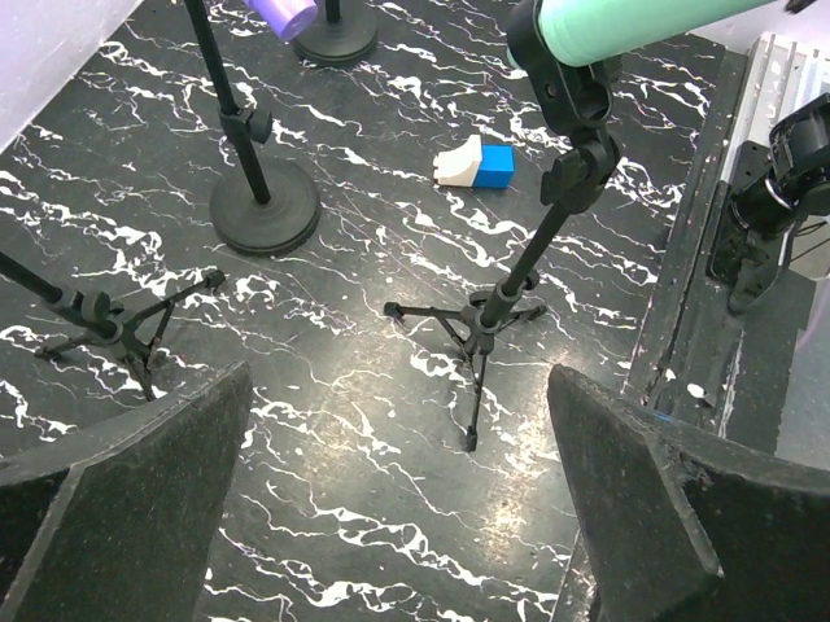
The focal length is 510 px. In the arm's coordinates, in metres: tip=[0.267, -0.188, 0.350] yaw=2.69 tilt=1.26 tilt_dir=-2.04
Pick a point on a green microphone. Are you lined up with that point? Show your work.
Green microphone: at (584, 31)
Spot straight below the gripper: (382, 472)
Gap right in the image ≈ 0.062 m
Gap up in the image ≈ 0.116 m
Image right, in the arm's axes = (cos(yaw), sin(yaw)) = (cos(2.69), sin(2.69)) = (-0.900, 0.436)
Image up, in the arm's axes = (-sin(yaw), cos(yaw)) = (-0.436, -0.900)
Move = gap right × image right + gap up × image up = 0.062 × (-0.900, 0.436) + 0.116 × (-0.436, -0.900) = (-0.106, -0.077) m
New position = tip + move = (0.267, -0.188) + (-0.106, -0.077) = (0.161, -0.265) m
Distance to move = √((-0.106)² + (-0.077)²) = 0.131 m
Lined up (within 0.02 m)? 0.131 ≥ 0.02, so no
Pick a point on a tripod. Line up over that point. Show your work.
Tripod: at (575, 96)
Spot straight below the gripper: (382, 472)
Gap right in the image ≈ 0.068 m
Gap up in the image ≈ 0.115 m
Image right, in the arm's axes = (cos(yaw), sin(yaw)) = (cos(2.69), sin(2.69)) = (-0.900, 0.436)
Image up, in the arm's axes = (-sin(yaw), cos(yaw)) = (-0.436, -0.900)
Move = gap right × image right + gap up × image up = 0.068 × (-0.900, 0.436) + 0.115 × (-0.436, -0.900) = (-0.111, -0.074) m
New position = tip + move = (0.267, -0.188) + (-0.111, -0.074) = (0.156, -0.262) m
Distance to move = √((-0.111)² + (-0.074)²) = 0.133 m
Lined up before the move (within 0.02 m)? 0.133 ≥ 0.02, so no
